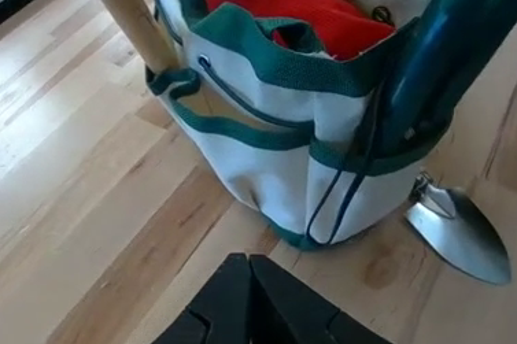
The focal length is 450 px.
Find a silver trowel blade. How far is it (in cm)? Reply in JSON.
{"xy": [445, 217], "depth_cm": 29.7}
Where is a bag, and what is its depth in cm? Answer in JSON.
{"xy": [317, 182], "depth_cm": 22.6}
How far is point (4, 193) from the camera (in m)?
0.359
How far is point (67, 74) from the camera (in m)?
0.438
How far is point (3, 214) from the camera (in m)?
0.347
